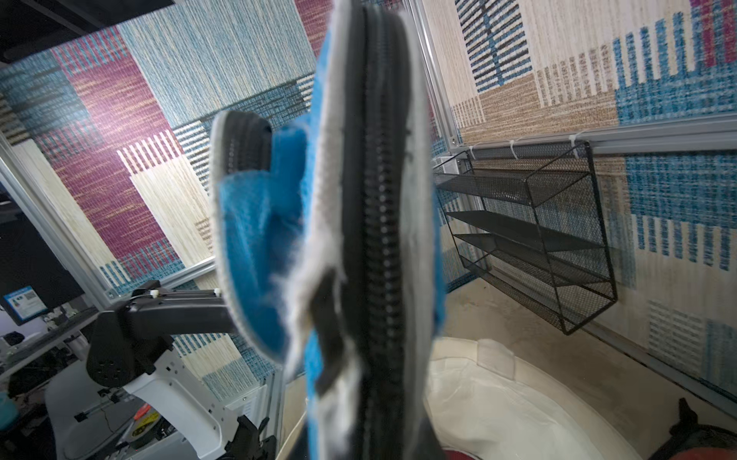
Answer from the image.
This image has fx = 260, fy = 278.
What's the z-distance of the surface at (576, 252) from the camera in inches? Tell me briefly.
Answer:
Its depth is about 20.8 inches.
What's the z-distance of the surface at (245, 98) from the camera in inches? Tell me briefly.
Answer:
Its depth is about 25.9 inches.
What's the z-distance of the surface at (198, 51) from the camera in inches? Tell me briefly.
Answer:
Its depth is about 24.3 inches.
